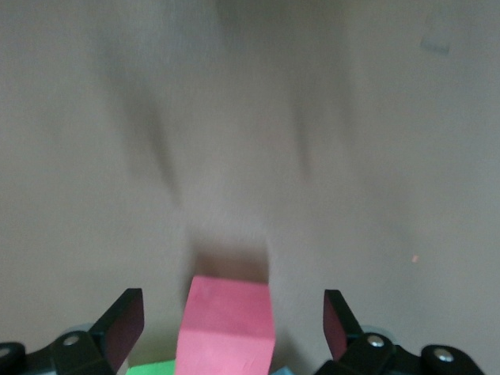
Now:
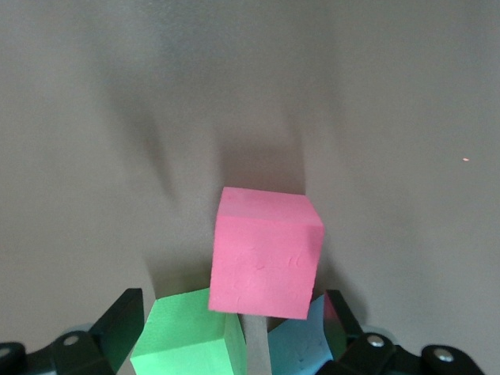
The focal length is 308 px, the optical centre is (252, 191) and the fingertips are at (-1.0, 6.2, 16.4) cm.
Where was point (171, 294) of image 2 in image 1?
[142, 364]
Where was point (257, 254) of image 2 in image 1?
[215, 360]
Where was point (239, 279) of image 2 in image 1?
out of view
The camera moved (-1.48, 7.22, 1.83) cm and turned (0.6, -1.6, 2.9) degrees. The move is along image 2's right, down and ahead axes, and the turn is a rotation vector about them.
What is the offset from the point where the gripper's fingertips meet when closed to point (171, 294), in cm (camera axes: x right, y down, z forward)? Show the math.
In image 1: (142, 364)
Lens distortion: small
Without the rotation = (142, 364) rotated by (-0.6, 1.6, -2.9) degrees = (160, 372)
Shift in y = 372 - 294 = 78 px
Pixels from centre = 372 - 191 = 181 px
Depth = (focal length * move down - pixels from centre * move ahead) / shift = (308 * 7.22 - 181 * 1.83) / 78 = (2223.76 - 331.23) / 78 = 1892.53 / 78 = 24.3 cm
Right of the camera = (x - centre x) * depth / focal length = (171 - 252) * 24.3 / 308 = -6.4 cm
Down from the camera = (y - centre y) * depth / focal length = (294 - 191) * 24.3 / 308 = 8.1 cm
From the fingertips = (right, down, depth) - fingertips = (-6.4, 8.1, 24.3) - (-1.0, 6.2, 16.4) = (-5.4, 1.9, 7.9) cm
Between the fingers? no
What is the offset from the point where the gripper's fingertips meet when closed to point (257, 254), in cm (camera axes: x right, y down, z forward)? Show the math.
In image 1: (215, 360)
Lens distortion: small
Without the rotation = (215, 360) rotated by (-0.6, 1.6, -2.9) degrees = (232, 365)
Shift in y = 365 - 254 = 111 px
Pixels from centre = 365 - 191 = 174 px
Depth = (focal length * move down - pixels from centre * move ahead) / shift = (308 * 7.22 - 174 * 1.83) / 111 = (2223.76 - 318.42) / 111 = 1905.34 / 111 = 17.2 cm
Right of the camera = (x - centre x) * depth / focal length = (257 - 252) * 17.2 / 308 = 0.3 cm
Down from the camera = (y - centre y) * depth / focal length = (254 - 191) * 17.2 / 308 = 3.5 cm
From the fingertips = (right, down, depth) - fingertips = (0.3, 3.5, 17.2) - (-1.0, 6.2, 16.4) = (1.3, -2.7, 0.8) cm
Between the fingers? no
